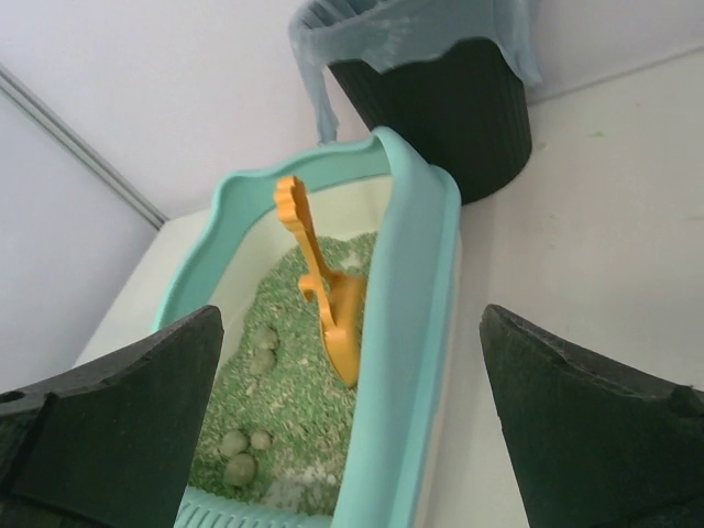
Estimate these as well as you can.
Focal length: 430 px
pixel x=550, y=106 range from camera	62.2 cm
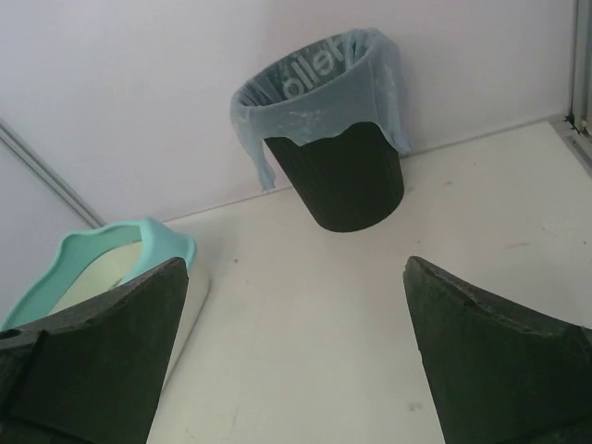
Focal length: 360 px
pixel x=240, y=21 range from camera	62.9 cm
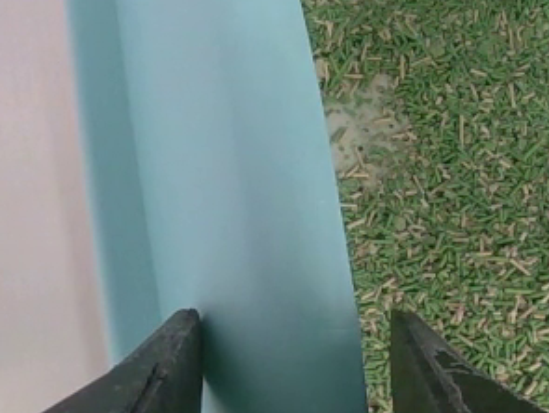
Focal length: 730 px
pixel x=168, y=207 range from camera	16.5 cm
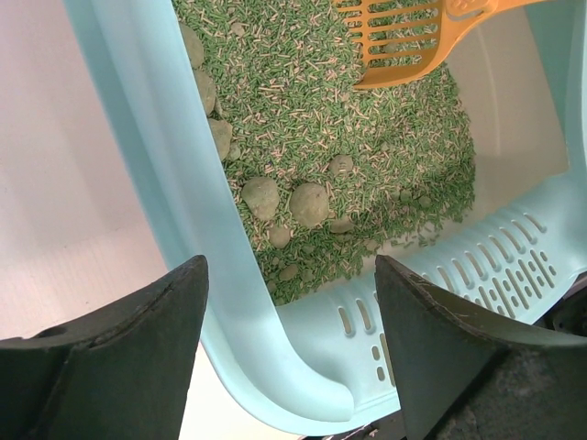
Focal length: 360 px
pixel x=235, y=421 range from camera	28.3 cm
